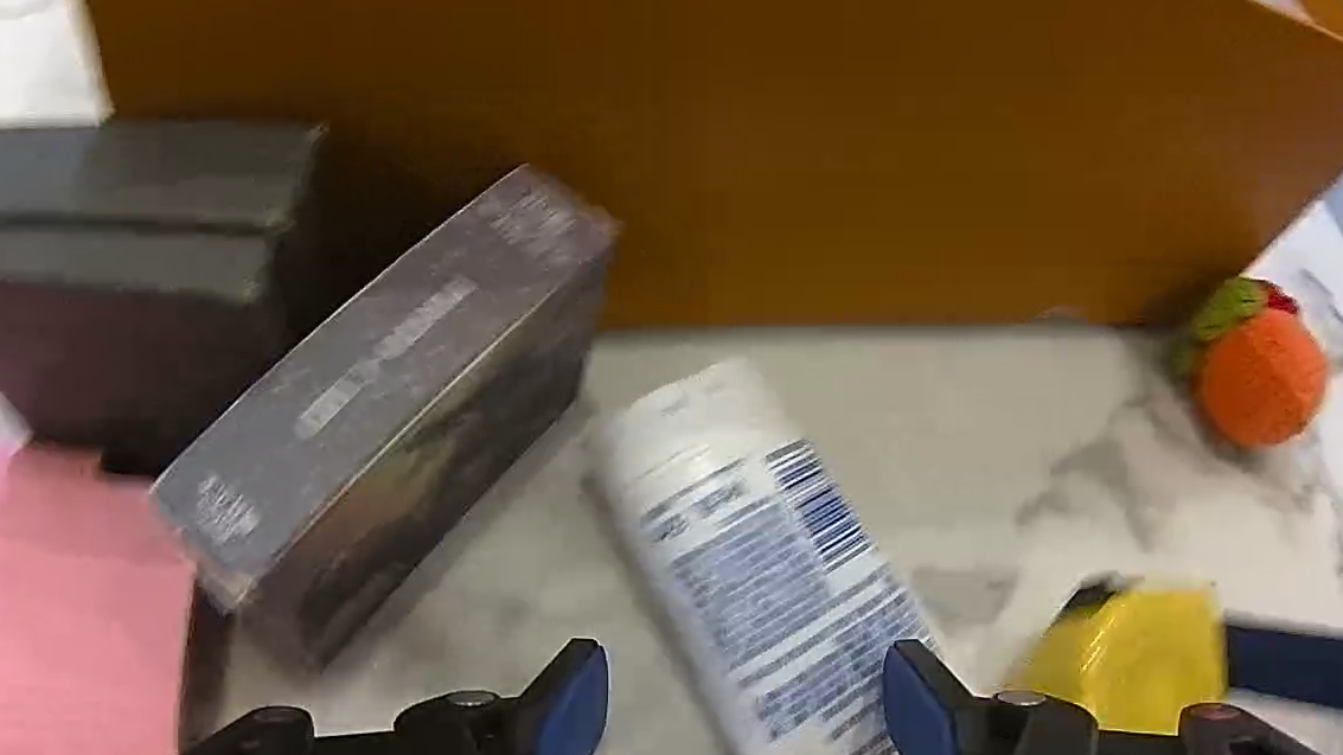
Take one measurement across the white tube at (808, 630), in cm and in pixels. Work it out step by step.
Actual span ≈ 4.4 cm
Opposite edges: (697, 688), (903, 581)
Span in the image = √((903 − 697)² + (688 − 581)²) = 232 px
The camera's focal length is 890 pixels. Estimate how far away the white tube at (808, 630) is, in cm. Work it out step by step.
Distance = focal length × actual span / span in the image = 890 × 4.4 / 232 = 16.9 cm
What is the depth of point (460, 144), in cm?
13.8
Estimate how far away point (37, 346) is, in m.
0.109
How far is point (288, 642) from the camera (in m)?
0.126
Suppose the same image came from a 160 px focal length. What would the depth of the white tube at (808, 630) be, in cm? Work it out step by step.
Distance = focal length × actual span / span in the image = 160 × 4.4 / 232 = 3.0 cm
